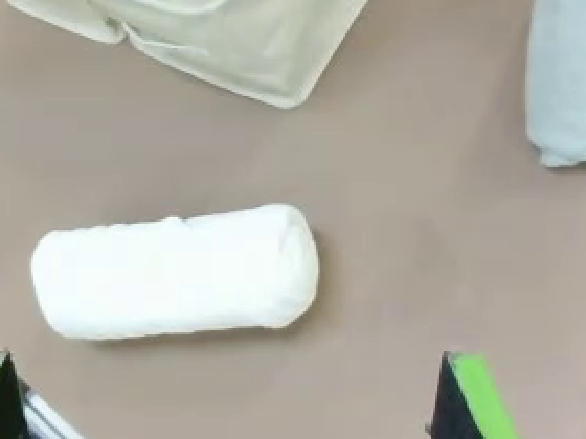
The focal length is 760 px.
- the spot at (304, 297) depth from viewpoint: 52.2 cm
- the spot at (400, 155) camera range: 57.3 cm
- real distance the spot at (214, 329) to the spot at (304, 297): 9.7 cm
